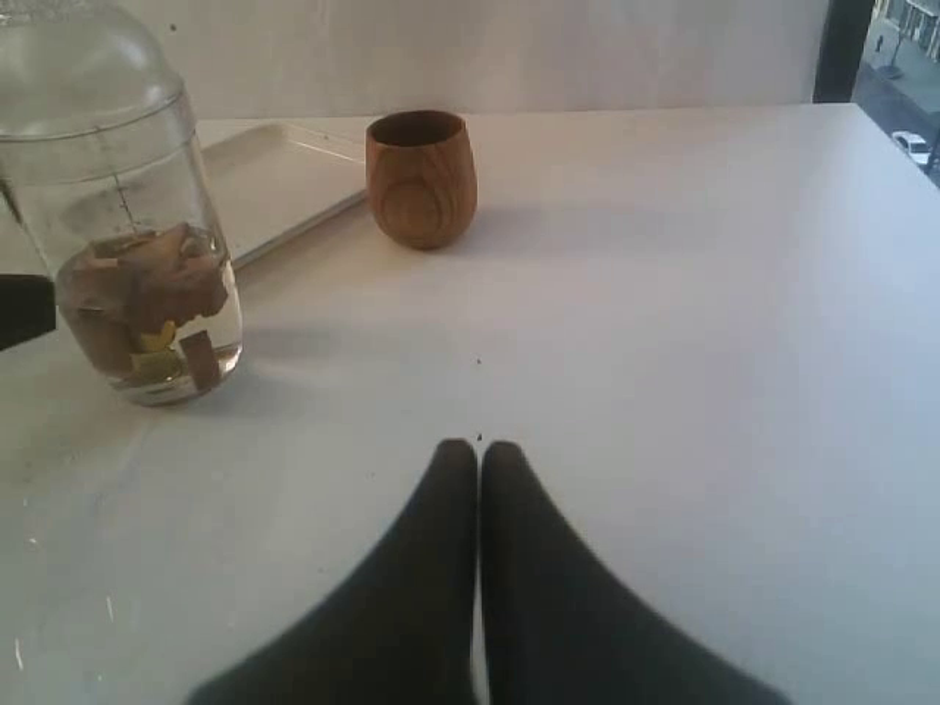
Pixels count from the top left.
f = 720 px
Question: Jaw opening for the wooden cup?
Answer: roughly 2.7 inches

